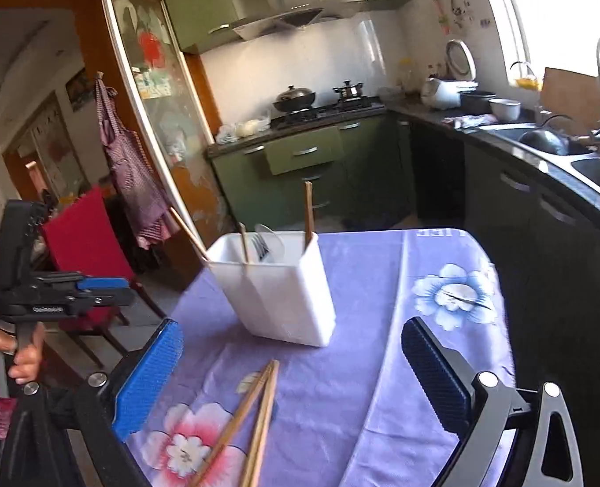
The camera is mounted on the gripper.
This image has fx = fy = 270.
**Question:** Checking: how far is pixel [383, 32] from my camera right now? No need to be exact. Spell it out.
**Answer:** one hundred sixty-nine centimetres

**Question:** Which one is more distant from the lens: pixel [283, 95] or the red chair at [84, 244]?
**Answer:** pixel [283, 95]

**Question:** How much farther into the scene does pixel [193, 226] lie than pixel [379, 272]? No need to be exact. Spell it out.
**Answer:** ninety-four centimetres

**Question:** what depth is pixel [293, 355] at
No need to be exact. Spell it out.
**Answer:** thirty-six centimetres

